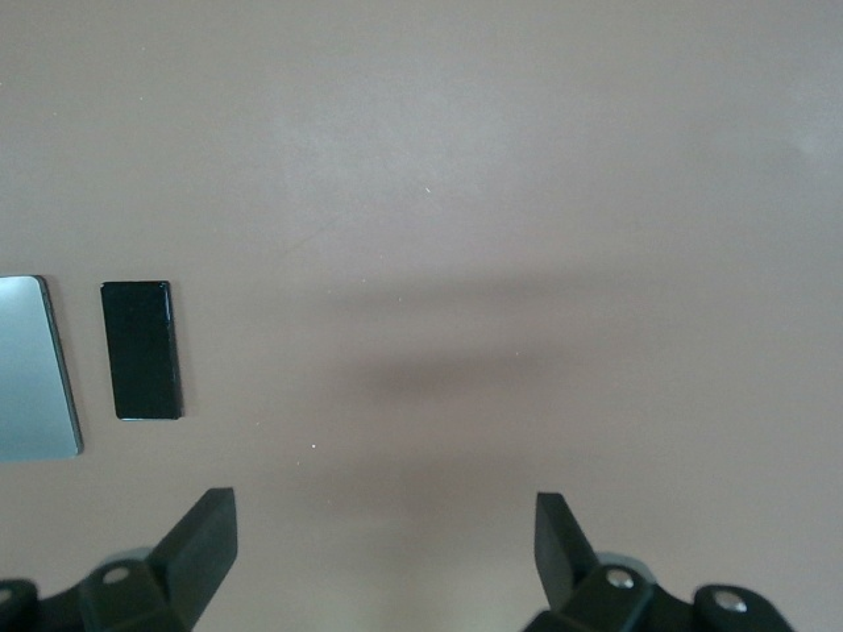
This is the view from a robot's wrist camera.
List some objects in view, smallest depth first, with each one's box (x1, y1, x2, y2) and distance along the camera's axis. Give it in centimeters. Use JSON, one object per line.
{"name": "black smartphone", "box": [101, 280, 183, 420], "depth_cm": 55.3}
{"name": "silver laptop", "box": [0, 276, 82, 461], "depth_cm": 57.5}

